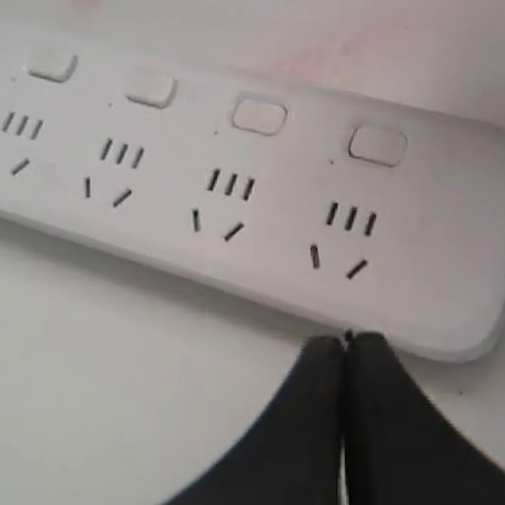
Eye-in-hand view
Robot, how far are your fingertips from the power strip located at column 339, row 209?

95 millimetres

